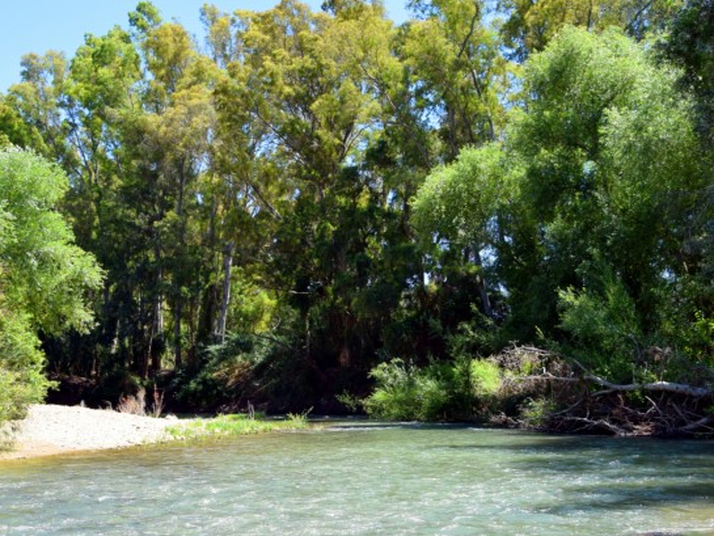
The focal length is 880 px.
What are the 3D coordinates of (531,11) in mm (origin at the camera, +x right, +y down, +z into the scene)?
(7222, -10606, 36313)

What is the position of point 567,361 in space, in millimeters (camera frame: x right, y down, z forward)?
(5831, 2569, 23927)

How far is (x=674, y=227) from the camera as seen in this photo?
24630mm

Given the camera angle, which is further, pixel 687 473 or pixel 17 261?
pixel 17 261

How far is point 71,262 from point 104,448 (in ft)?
39.2

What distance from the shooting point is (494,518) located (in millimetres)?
10682

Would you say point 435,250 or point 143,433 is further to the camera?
point 435,250

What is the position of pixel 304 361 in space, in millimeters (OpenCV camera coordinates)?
(-2572, 4627, 43767)

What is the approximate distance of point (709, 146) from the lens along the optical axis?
2221cm

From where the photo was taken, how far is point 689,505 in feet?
36.8

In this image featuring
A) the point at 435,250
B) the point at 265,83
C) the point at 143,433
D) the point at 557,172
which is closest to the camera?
the point at 143,433

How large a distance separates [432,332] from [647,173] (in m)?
14.7

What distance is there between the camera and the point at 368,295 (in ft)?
129

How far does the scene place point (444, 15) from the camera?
3774 cm

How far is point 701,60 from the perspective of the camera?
22.5 metres

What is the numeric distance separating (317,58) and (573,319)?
21931 millimetres

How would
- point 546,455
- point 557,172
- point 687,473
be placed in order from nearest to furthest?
point 687,473 < point 546,455 < point 557,172

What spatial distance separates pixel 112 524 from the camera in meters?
10.7

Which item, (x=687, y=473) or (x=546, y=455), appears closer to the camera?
(x=687, y=473)

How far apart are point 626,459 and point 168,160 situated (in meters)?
34.2

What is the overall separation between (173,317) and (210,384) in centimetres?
998

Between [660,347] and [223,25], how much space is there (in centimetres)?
3469

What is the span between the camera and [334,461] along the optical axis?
687 inches
